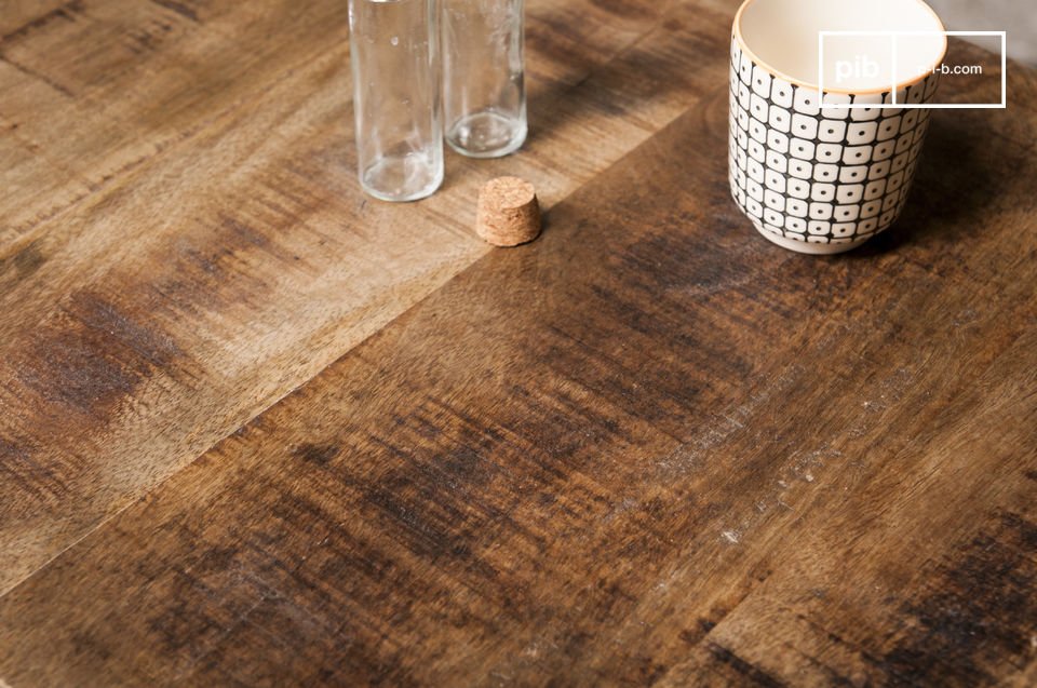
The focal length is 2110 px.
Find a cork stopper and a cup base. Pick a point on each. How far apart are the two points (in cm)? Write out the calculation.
Cork stopper: at (508, 212), depth: about 80.7 cm
Cup base: at (810, 245), depth: about 81.3 cm
Gap across the image: about 11.7 cm
Depth gap = 81.3 - 80.7 = 0.6 cm
Total distance = sqrt(gap across the image^2 + depth gap^2) = sqrt(11.7^2 + 0.6^2) = 11.7 cm
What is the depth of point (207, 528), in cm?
71.6
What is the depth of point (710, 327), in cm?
78.4
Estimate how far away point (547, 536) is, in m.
0.713
